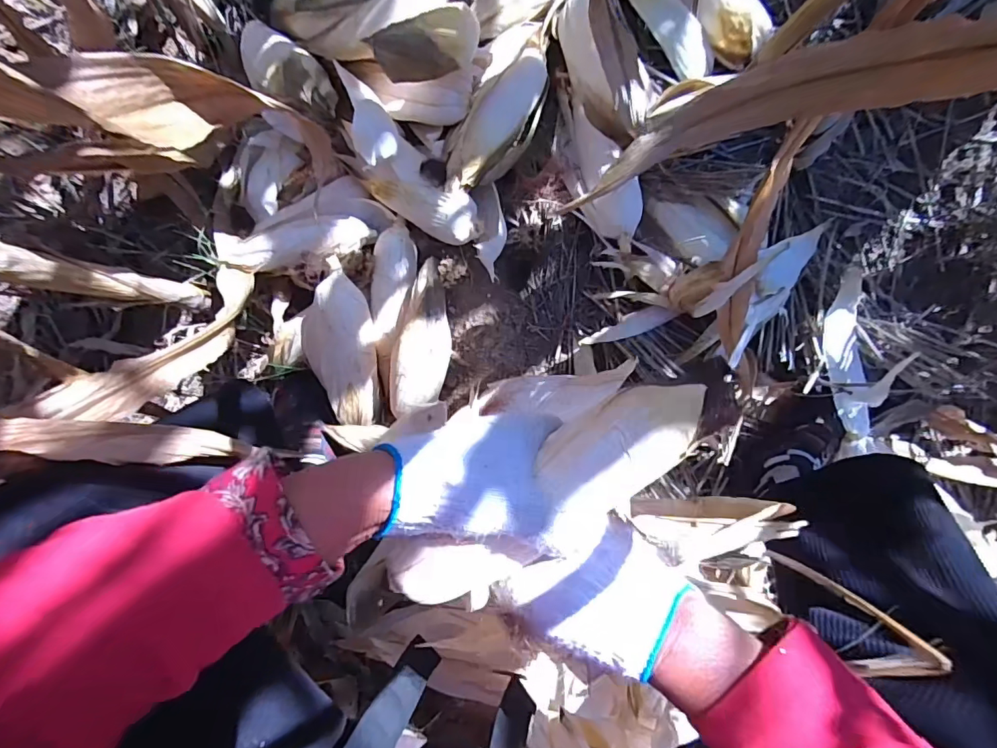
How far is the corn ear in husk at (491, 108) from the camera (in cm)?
56.9
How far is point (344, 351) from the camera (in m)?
0.566
